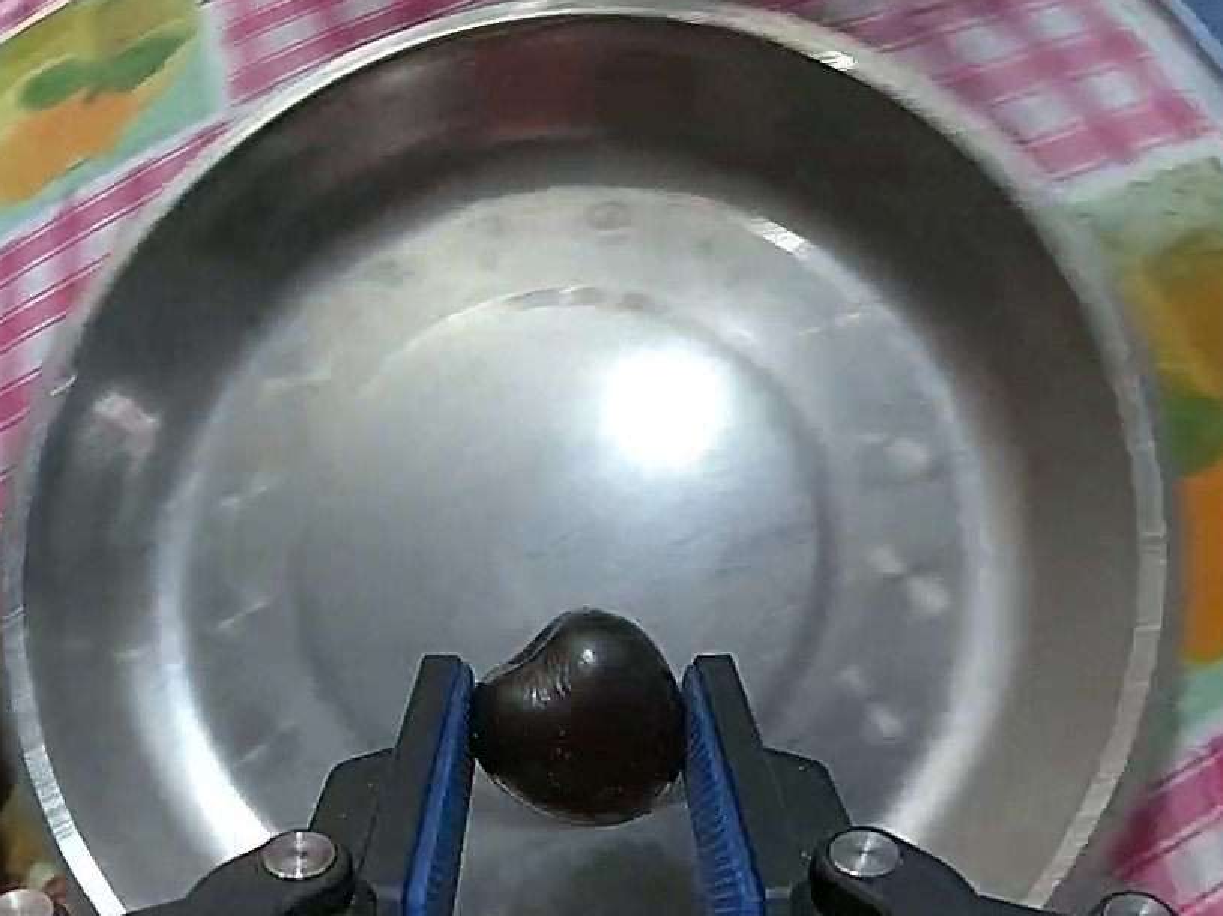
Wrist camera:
Question: If this photo were flipped left-to-right, on which side would the steel bowl located at (x=212, y=377) appear, left or right?
Answer: right

Question: Looking at this photo's reflection in a mirror, which side of the picture is the steel bowl located at (x=212, y=377) on, right or left?
Answer: right

